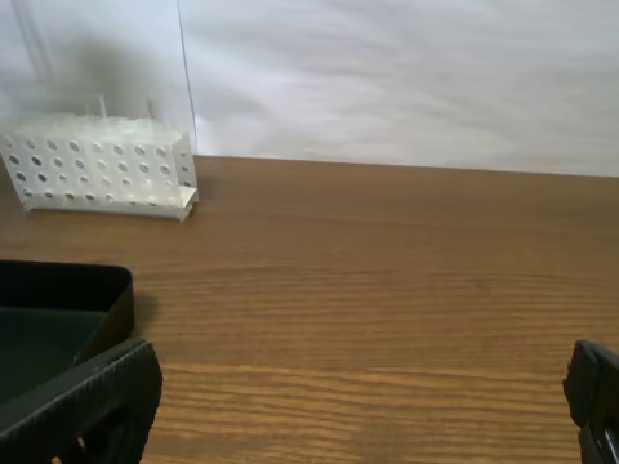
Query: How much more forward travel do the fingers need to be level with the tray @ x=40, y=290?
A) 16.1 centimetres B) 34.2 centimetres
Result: A
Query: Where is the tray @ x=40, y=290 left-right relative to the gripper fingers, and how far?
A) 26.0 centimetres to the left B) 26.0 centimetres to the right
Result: A
